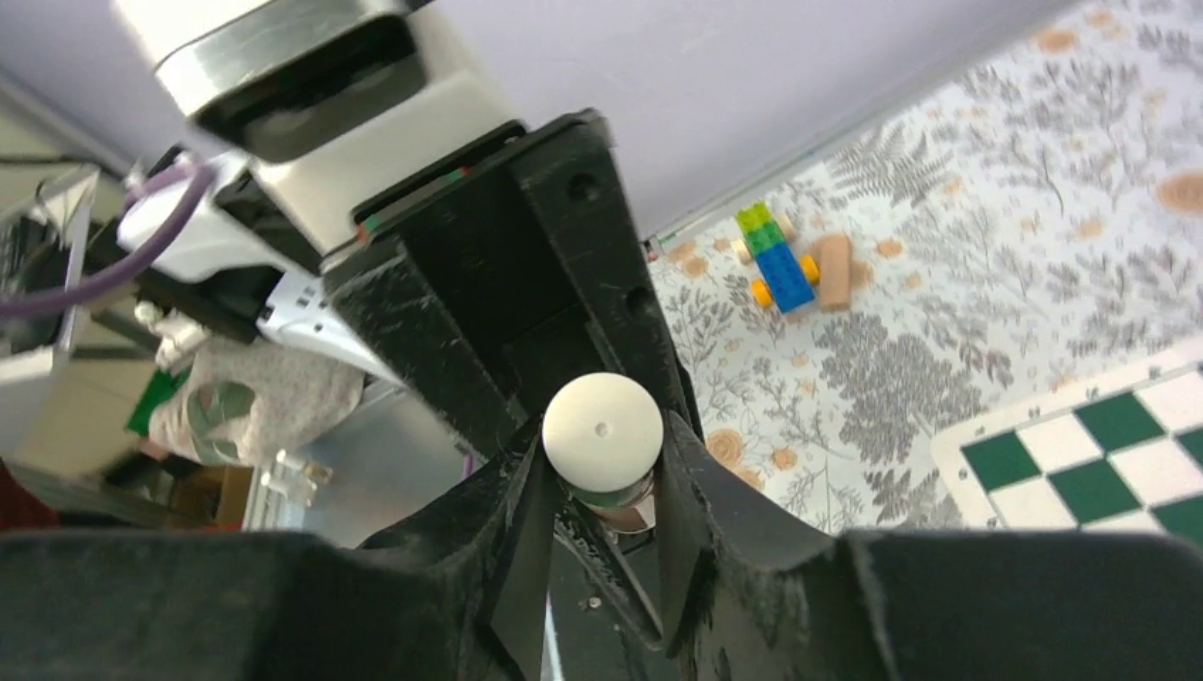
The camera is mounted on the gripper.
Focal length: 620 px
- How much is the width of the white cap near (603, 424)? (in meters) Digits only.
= 0.023
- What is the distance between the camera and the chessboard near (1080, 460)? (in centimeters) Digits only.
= 40.1
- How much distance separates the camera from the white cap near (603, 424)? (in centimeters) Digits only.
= 11.7
